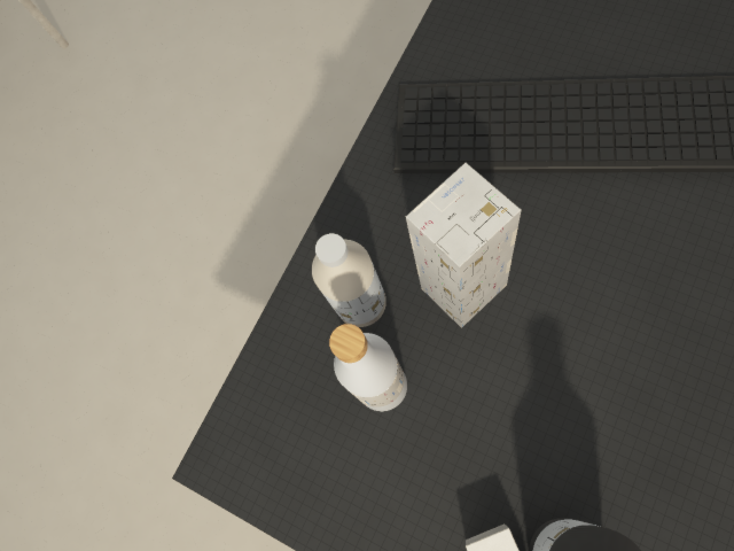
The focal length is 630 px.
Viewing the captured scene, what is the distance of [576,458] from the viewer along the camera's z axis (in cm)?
68.3

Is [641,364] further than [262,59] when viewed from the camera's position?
No

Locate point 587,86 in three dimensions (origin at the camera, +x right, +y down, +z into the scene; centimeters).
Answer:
(28.4, -24.3, 80.9)

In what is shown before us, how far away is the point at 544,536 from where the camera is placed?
0.592 metres

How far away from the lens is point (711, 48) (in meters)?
0.819

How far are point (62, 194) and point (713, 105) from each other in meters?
1.785

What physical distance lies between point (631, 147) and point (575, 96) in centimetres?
9.7

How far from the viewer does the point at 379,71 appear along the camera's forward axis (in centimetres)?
190.1

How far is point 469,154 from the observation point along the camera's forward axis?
2.633 feet

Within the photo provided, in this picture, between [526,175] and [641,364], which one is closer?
[641,364]

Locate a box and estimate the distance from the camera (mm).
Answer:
(463,242), 552 mm

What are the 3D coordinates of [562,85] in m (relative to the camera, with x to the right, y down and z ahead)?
(0.253, -0.246, 0.815)

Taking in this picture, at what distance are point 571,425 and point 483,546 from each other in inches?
7.00

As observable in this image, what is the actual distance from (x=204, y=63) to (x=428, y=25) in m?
1.308

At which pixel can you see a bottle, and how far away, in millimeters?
[367,367], 568 millimeters

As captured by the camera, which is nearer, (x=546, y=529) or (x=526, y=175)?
(x=546, y=529)

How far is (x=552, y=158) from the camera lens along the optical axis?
2.581 ft

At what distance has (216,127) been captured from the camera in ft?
6.310

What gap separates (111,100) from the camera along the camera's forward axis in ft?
6.622
